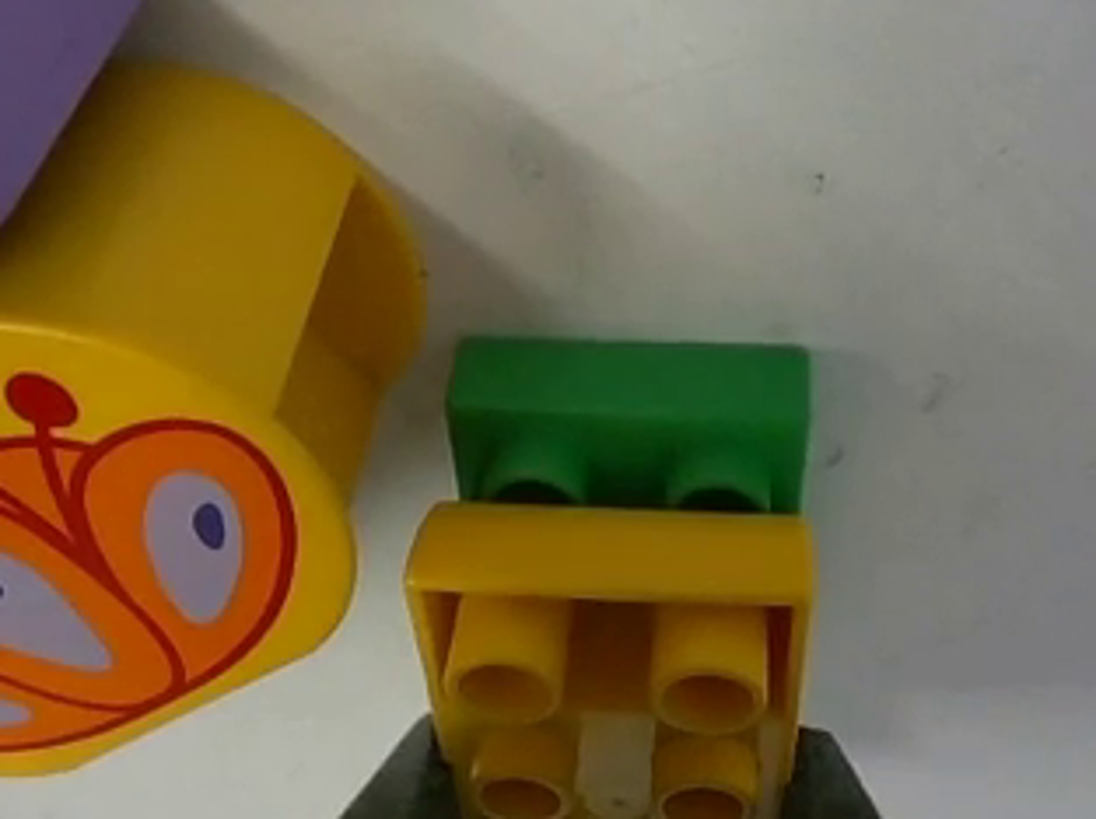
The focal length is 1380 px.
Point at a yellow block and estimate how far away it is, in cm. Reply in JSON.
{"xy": [47, 519], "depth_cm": 9.7}
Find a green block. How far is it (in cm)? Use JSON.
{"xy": [639, 425], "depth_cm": 11.9}
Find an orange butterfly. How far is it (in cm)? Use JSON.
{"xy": [47, 596], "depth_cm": 10.4}
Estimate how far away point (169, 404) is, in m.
0.089
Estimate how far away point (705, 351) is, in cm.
12.2
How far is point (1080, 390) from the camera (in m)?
0.124
